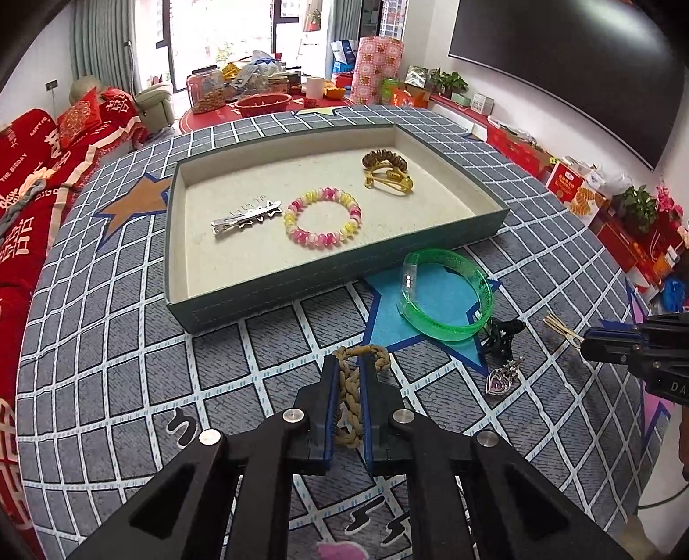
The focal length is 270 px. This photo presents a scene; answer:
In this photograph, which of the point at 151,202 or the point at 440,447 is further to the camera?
the point at 151,202

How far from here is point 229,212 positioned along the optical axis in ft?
0.76

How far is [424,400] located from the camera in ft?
0.46

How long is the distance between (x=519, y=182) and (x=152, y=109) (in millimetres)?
2550

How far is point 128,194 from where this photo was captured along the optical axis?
10.47 inches

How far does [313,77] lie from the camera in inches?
34.83

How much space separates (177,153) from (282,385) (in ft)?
1.31

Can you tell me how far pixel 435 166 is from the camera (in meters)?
0.30

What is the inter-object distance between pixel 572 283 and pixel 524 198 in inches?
6.09

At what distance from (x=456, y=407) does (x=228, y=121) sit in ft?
3.29

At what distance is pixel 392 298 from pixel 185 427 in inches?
6.27

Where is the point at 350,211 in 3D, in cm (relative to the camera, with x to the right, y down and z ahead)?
(0.5, -6.0, 23.1)

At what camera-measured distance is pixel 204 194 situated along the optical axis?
25.3cm

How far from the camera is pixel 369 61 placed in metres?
1.90

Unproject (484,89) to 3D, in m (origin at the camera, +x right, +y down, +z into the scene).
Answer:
(1.137, -1.596, 1.602)

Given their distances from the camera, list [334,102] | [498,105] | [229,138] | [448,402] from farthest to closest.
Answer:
[498,105]
[334,102]
[229,138]
[448,402]

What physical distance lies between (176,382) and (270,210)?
0.523 ft

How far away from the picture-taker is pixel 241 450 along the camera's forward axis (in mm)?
61

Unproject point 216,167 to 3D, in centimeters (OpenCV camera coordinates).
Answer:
(-14.7, -13.2, 27.0)

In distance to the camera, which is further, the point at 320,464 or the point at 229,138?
the point at 229,138

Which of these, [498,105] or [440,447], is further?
[498,105]

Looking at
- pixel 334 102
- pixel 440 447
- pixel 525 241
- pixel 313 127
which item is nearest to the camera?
pixel 440 447

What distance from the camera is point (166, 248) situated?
0.523 ft
